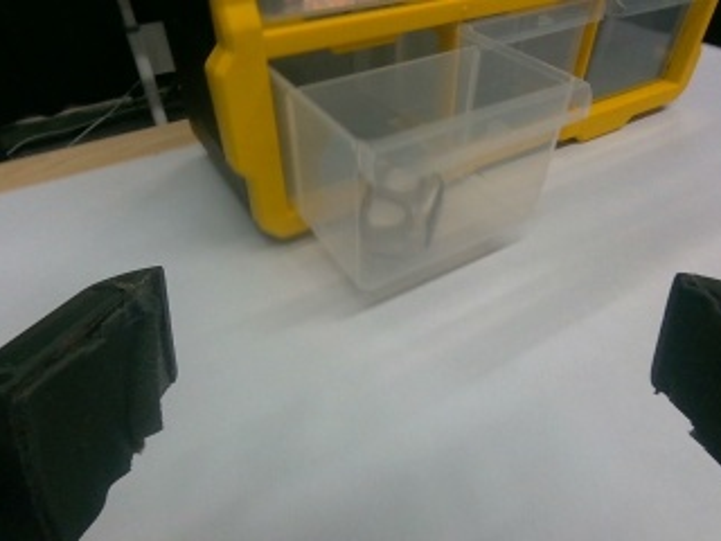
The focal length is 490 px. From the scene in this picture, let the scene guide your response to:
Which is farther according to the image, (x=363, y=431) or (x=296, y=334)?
(x=296, y=334)

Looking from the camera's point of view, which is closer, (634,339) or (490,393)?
(490,393)

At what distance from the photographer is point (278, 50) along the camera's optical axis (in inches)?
9.06

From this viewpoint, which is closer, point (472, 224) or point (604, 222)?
point (472, 224)

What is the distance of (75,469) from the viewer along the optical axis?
6.2 cm

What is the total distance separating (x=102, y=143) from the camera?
44.3 centimetres

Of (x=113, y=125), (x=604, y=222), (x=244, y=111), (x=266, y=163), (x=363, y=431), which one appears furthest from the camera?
(x=113, y=125)

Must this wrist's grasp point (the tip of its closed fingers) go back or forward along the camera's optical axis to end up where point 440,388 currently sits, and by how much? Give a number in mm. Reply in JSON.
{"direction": "forward", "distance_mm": 110}

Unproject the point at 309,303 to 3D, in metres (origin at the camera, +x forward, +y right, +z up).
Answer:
(0.266, -0.027, -0.018)

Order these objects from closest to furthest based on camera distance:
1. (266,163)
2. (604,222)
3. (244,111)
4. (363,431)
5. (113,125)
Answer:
(363,431) → (244,111) → (266,163) → (604,222) → (113,125)

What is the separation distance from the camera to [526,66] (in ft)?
0.789

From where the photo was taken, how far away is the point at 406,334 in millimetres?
247

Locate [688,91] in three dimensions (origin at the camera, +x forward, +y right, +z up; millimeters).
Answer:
(455, 311, 170)

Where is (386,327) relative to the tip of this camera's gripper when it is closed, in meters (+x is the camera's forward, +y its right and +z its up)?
(0.138, 0.002, -0.022)

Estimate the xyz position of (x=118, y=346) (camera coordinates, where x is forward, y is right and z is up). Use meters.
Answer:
(0.071, -0.035, -0.011)

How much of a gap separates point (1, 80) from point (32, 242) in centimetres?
182.1

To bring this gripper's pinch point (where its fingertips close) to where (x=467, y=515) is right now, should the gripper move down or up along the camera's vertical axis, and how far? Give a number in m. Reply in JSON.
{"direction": "down", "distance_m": 0.084}

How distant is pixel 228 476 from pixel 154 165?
26.7cm

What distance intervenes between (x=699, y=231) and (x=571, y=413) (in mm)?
174

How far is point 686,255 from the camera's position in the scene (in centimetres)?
28.5

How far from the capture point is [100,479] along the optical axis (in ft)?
0.219

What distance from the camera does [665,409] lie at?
21.2 cm

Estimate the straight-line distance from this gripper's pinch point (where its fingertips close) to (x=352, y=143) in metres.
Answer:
0.089

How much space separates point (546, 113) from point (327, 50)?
11.3 cm

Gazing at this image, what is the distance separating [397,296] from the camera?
26.8 cm

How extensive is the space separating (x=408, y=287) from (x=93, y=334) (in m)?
0.215

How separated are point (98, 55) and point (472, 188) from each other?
1977mm
